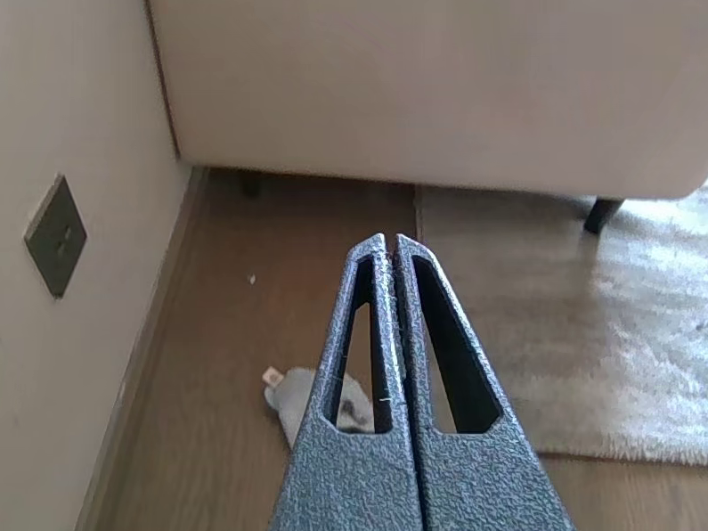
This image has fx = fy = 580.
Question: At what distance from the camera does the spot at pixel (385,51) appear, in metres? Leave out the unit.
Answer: 0.782

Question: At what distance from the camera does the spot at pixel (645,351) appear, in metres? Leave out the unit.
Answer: 0.942

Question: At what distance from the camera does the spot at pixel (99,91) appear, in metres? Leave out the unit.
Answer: 0.614

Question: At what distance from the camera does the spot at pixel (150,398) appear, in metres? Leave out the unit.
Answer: 0.823

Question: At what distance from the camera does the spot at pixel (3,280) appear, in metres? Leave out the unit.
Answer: 0.452

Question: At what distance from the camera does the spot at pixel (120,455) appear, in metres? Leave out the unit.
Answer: 0.719

